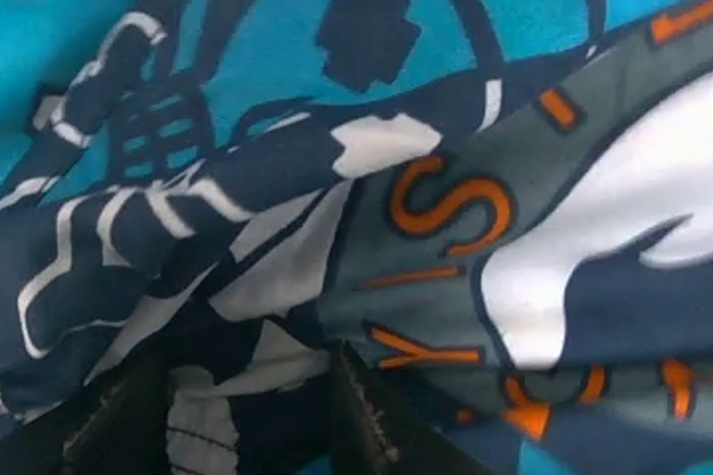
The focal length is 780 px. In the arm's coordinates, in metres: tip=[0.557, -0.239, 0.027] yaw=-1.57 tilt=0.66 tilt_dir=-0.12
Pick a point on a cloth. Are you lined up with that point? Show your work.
Cloth: pixel (494, 86)
Going straight down, the gripper lands at: (239, 353)
Error right in the picture ≈ 0.034 m
Error up in the picture ≈ 0.050 m
Picture right, in the arm's axes = (cos(yaw), sin(yaw)) = (cos(-1.57), sin(-1.57)) = (0.001, -1.000)
Picture up, in the arm's axes = (-sin(yaw), cos(yaw)) = (1.000, 0.001)
Move = error right · picture right + error up · picture up = 0.034 · (0.001, -1.000) + 0.050 · (1.000, 0.001) = (0.050, -0.034) m
Target = tip + move = (0.557, -0.239) + (0.050, -0.034) = (0.607, -0.273) m
Length of the move = √(0.050² + (-0.034)²) = 0.060 m
Lined up (within 0.02 m)? 0.060 ≥ 0.02, so no
